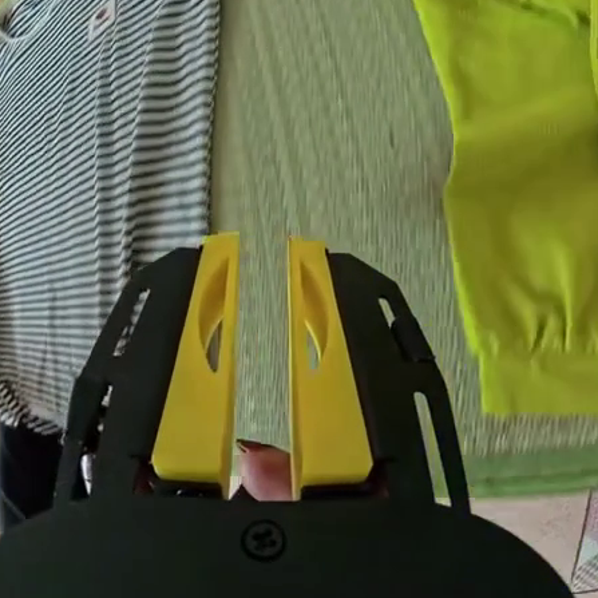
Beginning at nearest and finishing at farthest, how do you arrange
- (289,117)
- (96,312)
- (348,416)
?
1. (348,416)
2. (289,117)
3. (96,312)

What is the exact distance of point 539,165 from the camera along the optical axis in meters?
0.141

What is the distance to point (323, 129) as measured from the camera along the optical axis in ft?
0.653

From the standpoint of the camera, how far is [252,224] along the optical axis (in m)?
0.228

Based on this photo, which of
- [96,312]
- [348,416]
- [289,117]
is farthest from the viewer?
[96,312]

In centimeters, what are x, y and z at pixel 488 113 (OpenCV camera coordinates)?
(9.3, -8.6, 15.4)

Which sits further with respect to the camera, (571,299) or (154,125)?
(154,125)

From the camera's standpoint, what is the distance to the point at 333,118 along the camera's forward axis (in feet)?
0.640

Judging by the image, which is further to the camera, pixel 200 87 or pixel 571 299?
pixel 200 87

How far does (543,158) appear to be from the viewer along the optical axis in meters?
0.140

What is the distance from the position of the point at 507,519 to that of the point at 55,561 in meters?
0.226

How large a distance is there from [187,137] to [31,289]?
0.943 feet

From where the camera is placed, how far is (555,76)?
13.5 cm

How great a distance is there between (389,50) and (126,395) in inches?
8.06

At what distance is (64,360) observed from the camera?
34.2 cm

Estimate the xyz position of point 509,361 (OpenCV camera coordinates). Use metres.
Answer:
(0.093, 0.030, 0.153)

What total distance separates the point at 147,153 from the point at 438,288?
0.223 m

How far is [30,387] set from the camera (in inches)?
15.38

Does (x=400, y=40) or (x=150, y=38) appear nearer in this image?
(x=400, y=40)

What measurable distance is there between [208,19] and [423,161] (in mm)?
186

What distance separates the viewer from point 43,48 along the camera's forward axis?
32.5 cm

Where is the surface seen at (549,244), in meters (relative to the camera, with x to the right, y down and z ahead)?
(0.110, -0.021, 0.143)

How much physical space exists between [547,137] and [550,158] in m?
0.011
